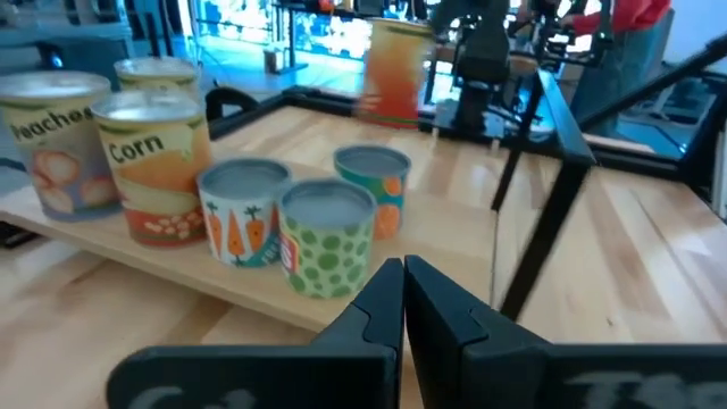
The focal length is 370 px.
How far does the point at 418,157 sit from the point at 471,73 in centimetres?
17.5

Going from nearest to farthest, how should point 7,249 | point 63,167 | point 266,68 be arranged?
1. point 63,167
2. point 7,249
3. point 266,68

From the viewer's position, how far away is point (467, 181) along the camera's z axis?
528 mm

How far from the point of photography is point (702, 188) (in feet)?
1.87

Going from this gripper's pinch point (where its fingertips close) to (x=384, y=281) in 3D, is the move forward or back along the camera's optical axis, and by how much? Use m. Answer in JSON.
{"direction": "back", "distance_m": 0.023}

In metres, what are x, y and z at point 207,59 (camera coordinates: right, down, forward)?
(-1.631, -1.516, 3.732)

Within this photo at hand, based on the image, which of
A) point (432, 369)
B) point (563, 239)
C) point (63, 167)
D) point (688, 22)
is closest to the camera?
point (432, 369)

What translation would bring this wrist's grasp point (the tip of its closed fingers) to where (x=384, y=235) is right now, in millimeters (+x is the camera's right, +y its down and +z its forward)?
(5, 5, 207)

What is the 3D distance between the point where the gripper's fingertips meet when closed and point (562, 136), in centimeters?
10.3

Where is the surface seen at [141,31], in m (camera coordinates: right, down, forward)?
(-2.136, -1.675, 3.447)

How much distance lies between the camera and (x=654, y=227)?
0.46 m

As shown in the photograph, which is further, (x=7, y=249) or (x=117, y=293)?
(x=7, y=249)

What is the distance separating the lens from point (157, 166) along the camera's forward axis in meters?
0.24

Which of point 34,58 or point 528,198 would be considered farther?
point 34,58

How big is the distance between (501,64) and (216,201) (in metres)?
0.53

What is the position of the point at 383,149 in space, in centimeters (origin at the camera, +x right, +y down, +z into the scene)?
(1.5, -5.2, 32.9)

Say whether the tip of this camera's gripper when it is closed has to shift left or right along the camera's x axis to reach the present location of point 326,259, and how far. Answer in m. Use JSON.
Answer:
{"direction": "left", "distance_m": 0.036}

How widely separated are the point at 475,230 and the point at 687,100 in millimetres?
3938

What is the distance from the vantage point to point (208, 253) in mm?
277

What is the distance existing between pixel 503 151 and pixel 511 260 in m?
0.32

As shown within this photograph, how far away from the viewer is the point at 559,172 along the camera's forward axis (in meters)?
0.15

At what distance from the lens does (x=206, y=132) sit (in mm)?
265

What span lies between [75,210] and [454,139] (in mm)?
562

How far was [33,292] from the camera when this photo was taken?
28.7cm

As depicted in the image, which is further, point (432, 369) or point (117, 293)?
point (117, 293)

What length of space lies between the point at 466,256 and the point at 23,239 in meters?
0.40

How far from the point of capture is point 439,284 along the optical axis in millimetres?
85
